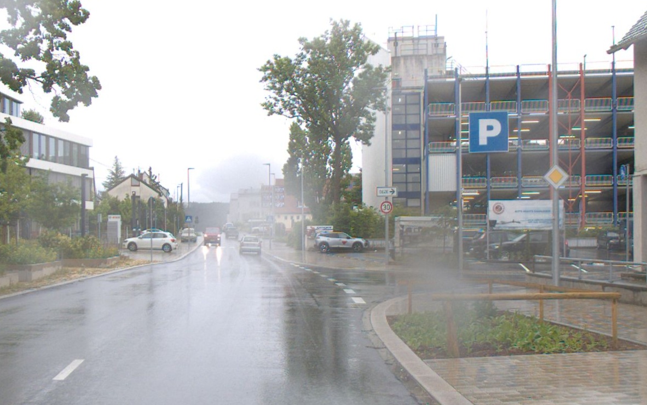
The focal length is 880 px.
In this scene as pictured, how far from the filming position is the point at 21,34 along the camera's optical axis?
22403 millimetres

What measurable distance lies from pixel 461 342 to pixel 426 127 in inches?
2665

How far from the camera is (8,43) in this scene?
22.5m

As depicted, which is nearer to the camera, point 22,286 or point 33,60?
point 33,60

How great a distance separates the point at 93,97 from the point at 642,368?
17.8m

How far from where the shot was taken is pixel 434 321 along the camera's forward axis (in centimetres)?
1454

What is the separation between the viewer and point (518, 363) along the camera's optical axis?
417 inches

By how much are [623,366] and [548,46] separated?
38.5 ft

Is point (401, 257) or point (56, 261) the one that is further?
point (401, 257)

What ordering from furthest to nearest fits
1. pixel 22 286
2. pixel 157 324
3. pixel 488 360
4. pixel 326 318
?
pixel 326 318 → pixel 22 286 → pixel 157 324 → pixel 488 360

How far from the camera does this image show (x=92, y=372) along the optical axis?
9.58 metres

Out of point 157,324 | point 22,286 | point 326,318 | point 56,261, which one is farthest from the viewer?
point 326,318

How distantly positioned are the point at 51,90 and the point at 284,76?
50147mm

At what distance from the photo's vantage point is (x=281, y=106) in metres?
77.9

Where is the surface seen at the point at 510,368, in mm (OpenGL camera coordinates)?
(2110, -1796, -10155)

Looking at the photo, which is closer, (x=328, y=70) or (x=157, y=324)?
(x=157, y=324)

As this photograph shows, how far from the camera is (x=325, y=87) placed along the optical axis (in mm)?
72217

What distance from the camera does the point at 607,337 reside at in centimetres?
1289

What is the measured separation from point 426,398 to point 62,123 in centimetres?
1876

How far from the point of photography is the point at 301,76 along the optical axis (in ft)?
244

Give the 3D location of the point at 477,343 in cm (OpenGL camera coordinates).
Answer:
(204, -178, -1187)

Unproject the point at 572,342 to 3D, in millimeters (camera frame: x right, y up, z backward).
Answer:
(3296, -1770, -11955)

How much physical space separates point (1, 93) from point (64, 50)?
197 cm
